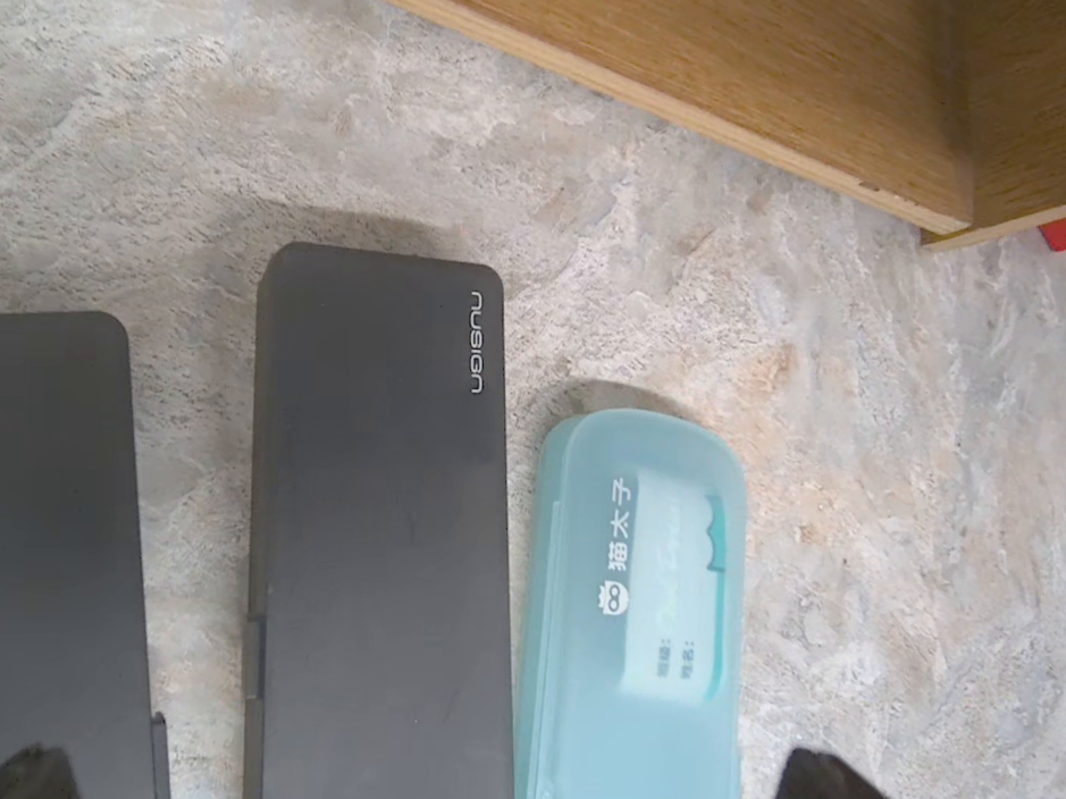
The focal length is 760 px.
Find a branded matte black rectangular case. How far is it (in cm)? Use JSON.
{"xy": [380, 633], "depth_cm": 19.4}
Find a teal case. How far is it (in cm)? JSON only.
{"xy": [630, 666], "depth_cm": 22.9}
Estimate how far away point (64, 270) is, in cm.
19.6
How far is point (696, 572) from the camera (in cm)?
24.1
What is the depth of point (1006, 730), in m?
0.31
